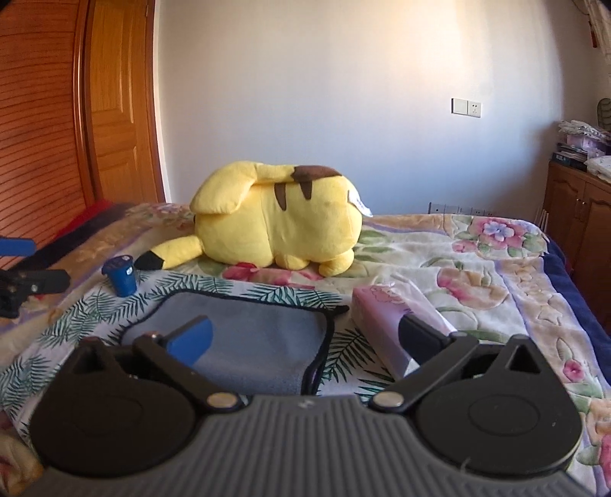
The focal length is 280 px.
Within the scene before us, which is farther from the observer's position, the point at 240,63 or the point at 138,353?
the point at 240,63

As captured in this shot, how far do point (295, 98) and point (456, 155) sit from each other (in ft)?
3.06

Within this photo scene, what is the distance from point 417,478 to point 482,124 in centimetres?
164.3

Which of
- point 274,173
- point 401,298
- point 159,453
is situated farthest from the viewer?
point 274,173

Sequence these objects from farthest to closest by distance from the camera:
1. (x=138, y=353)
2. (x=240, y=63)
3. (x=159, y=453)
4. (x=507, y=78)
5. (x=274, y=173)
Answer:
(x=240, y=63) > (x=507, y=78) > (x=274, y=173) > (x=138, y=353) > (x=159, y=453)

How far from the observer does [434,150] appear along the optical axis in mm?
1337

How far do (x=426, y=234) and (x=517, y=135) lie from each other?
1.11m

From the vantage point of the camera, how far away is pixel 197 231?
61.0cm

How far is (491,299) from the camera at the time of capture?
18.53 inches

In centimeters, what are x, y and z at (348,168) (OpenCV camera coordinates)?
(22.6, -45.8, 150.6)

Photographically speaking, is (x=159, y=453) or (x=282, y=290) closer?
(x=159, y=453)

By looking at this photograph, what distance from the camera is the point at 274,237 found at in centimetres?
59.2

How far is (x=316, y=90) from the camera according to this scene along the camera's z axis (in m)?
1.35

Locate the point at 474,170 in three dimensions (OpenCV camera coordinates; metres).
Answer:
(0.918, -0.443, 1.313)

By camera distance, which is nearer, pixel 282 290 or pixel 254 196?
pixel 282 290

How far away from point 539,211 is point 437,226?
1.15 meters

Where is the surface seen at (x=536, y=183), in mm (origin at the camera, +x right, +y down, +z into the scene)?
(1336, -395, 1211)

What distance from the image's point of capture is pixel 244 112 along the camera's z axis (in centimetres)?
149.5

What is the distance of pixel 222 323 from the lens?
410 mm

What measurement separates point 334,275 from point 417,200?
110.2 centimetres

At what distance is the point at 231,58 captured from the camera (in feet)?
4.43

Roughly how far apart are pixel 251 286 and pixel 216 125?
142.7 cm

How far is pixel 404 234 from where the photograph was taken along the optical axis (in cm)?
73.4
